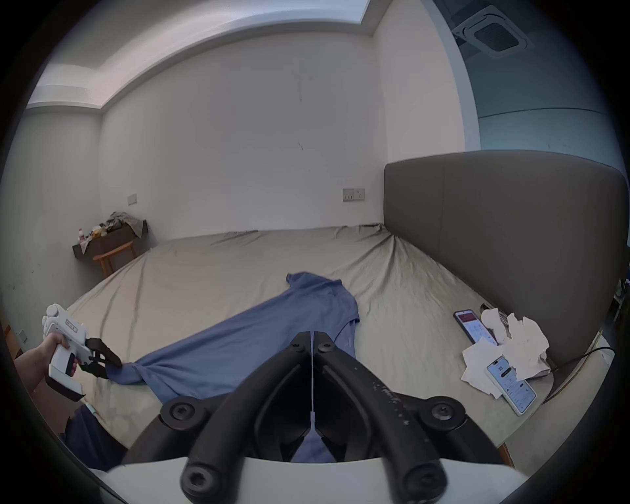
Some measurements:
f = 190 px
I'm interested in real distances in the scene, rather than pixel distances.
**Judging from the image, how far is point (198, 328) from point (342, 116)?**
The real-world distance between point (198, 328) and point (342, 116) is approximately 157 cm.

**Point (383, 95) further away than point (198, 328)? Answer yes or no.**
yes

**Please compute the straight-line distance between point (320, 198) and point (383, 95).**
The distance of point (320, 198) from point (383, 95) is about 105 cm.

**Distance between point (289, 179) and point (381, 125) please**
Point (289, 179) and point (381, 125) are 88 cm apart.

